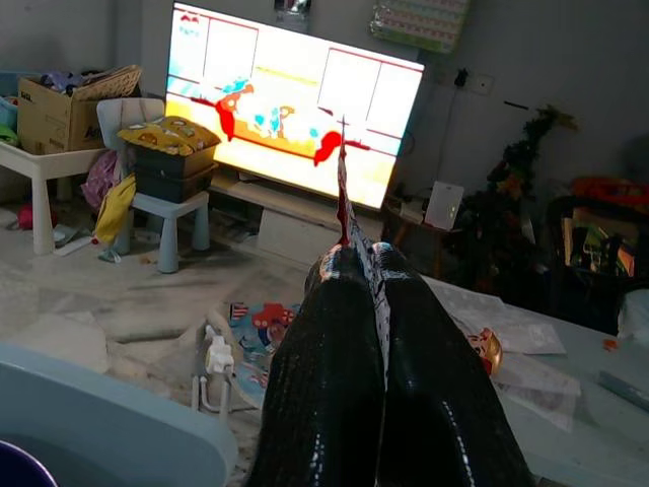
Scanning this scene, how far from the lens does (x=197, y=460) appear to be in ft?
1.246

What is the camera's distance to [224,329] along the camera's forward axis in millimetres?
1031

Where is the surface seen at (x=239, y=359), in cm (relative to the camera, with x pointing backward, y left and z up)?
(-94.5, 19.3, -28.3)

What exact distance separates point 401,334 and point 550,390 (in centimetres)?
92.2

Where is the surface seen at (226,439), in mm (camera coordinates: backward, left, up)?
(-382, 90, -189)

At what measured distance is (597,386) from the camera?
0.882 meters

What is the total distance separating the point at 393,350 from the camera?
63 millimetres

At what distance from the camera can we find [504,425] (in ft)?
0.198

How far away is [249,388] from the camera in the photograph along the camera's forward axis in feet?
2.791

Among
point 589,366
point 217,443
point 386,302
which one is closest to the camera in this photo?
point 386,302

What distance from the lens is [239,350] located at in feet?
3.227

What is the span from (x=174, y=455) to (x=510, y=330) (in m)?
0.821

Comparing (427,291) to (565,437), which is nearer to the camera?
(427,291)

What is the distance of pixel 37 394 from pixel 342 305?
0.441 m

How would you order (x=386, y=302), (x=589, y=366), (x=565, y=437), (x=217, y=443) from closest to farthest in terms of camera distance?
(x=386, y=302) < (x=217, y=443) < (x=565, y=437) < (x=589, y=366)

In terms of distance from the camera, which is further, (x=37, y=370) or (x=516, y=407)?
(x=516, y=407)

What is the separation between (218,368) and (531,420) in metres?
0.639

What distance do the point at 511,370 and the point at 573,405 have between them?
0.407ft

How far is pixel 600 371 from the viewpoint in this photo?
918mm

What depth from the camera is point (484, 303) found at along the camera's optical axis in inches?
42.58

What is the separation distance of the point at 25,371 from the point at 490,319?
36.57 inches

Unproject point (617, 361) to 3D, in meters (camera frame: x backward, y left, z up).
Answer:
(-0.983, -0.701, -0.300)
